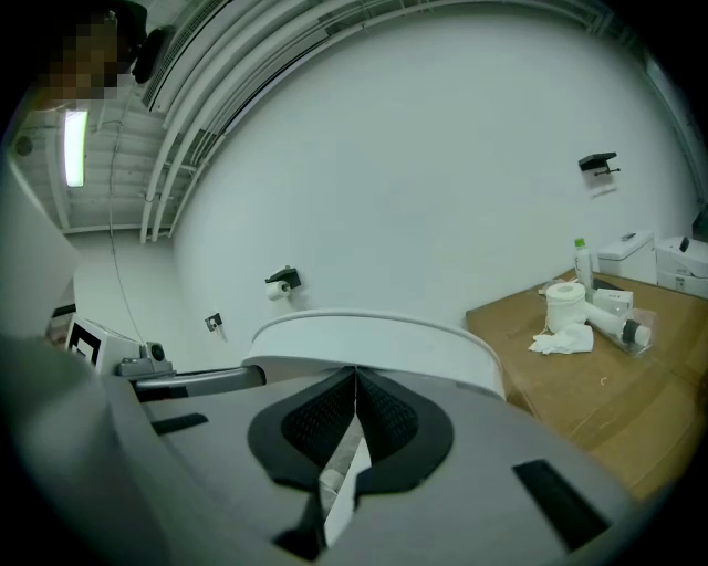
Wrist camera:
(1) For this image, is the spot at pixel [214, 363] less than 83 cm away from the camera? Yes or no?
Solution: No.
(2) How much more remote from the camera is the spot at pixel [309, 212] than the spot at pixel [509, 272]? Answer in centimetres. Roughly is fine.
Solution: 27 cm behind.
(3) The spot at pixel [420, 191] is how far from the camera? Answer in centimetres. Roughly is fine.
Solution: 60 cm.
